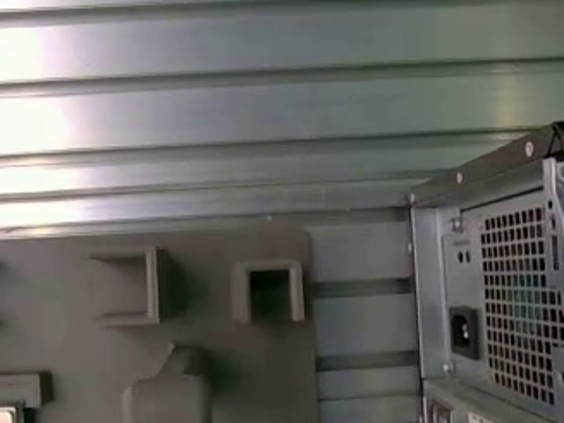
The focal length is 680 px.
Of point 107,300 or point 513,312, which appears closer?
point 513,312

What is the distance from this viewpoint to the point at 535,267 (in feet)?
0.867

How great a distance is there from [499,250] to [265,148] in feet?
0.466

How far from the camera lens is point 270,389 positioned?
1.188 feet

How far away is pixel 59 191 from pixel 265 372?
150 mm

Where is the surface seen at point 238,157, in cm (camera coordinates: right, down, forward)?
(-2.5, -3.0, 37.9)

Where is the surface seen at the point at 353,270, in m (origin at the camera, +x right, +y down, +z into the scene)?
(0.039, 0.033, 0.379)

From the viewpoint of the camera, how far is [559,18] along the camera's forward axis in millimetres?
403

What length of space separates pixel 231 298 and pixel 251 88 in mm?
117

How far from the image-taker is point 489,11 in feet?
1.312

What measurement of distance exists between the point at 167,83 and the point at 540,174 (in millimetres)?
215

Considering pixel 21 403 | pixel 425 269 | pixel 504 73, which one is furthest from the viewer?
pixel 504 73

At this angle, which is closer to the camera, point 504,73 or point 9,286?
point 9,286

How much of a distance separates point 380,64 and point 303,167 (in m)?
0.073

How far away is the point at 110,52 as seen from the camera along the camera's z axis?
379mm

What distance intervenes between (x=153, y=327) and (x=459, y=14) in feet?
0.801

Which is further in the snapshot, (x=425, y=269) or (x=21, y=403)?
(x=425, y=269)

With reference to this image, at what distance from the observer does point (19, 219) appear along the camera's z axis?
0.366m

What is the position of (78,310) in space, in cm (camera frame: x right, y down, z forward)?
(-10.9, 5.3, 35.6)

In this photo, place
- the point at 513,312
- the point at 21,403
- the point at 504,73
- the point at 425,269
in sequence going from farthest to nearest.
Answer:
the point at 504,73 > the point at 425,269 > the point at 21,403 > the point at 513,312

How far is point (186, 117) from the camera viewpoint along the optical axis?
37.9 centimetres

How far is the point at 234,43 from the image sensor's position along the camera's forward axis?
0.385 m

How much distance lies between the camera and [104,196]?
14.61 inches
